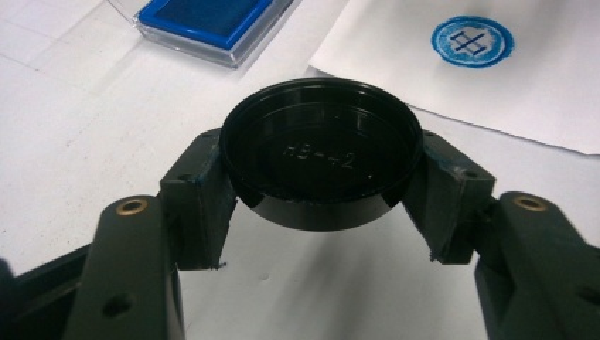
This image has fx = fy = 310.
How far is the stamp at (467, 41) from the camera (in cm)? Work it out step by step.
True size ~ 4.3 cm
Endpoints: (432, 41), (512, 41)
Size in pixels = 512 - 432 = 80 px
Distance = focal length * true size / size in pixels = 310 * 4.3 / 80 = 16.7 cm
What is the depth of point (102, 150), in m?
0.18
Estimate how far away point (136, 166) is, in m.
0.17
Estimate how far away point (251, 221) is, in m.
0.14
